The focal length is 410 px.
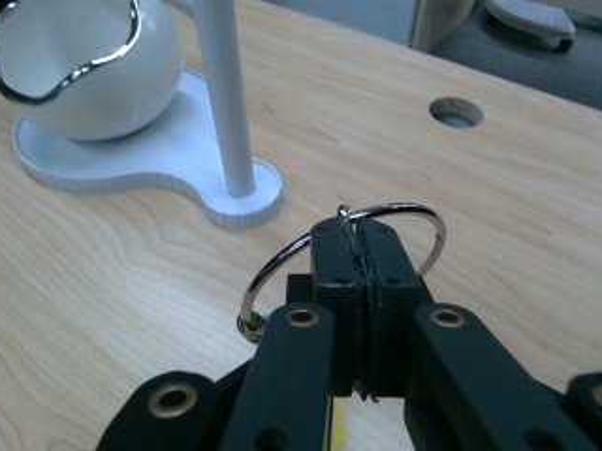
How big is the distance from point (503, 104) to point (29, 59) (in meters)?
0.406

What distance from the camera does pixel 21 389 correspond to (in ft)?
0.705

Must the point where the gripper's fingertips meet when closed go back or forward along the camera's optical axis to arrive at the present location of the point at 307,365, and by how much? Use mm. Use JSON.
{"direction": "back", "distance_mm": 51}

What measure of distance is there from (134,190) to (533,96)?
377 millimetres

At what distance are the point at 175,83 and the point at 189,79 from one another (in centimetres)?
7.4

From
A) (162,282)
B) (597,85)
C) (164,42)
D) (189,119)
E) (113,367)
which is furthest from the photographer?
(597,85)

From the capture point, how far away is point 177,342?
231mm

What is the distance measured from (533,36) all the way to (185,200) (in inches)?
79.11

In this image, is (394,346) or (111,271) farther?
(111,271)

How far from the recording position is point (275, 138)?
350 mm

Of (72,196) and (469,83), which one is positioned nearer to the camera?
(72,196)

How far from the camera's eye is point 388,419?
203 mm

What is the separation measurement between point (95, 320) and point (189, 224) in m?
0.085

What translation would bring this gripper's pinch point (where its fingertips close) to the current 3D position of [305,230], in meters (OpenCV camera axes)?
(-0.009, -0.005, 0.171)

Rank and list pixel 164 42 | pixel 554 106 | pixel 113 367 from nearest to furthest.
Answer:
pixel 113 367 < pixel 164 42 < pixel 554 106

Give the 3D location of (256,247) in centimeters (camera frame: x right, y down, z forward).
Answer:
(-2.9, 1.4, 27.4)

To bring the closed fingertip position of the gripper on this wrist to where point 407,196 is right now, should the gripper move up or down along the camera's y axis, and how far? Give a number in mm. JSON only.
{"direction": "up", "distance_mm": 30}

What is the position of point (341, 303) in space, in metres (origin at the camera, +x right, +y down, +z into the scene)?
(0.008, 0.016, 0.081)

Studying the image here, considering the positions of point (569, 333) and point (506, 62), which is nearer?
point (569, 333)

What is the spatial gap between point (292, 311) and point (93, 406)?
0.611 ft

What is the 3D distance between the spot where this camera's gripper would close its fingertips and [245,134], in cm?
16.3

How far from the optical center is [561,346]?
226 mm

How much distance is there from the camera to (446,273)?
0.850 feet

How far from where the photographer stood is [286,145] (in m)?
0.343

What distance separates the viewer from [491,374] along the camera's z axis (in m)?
0.056

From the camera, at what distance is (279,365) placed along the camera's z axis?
0.060 metres

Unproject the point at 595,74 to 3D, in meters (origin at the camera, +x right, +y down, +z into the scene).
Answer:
(1.161, -0.597, 1.566)
